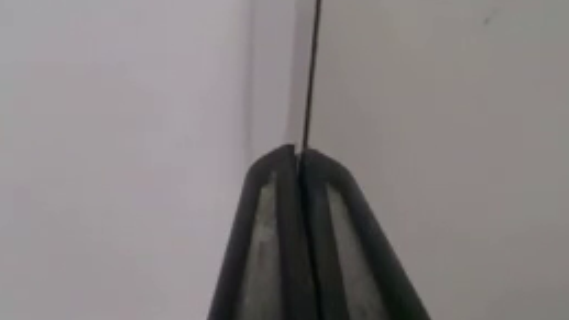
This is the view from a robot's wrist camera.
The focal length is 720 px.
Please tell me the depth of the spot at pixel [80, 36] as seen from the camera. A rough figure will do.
The depth of the spot at pixel [80, 36] is 680 mm.
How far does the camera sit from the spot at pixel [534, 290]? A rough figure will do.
From where the picture was taken, the spot at pixel [534, 290] is about 525 mm away.
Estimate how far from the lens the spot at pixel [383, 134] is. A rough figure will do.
The spot at pixel [383, 134] has a depth from the camera of 409 mm.
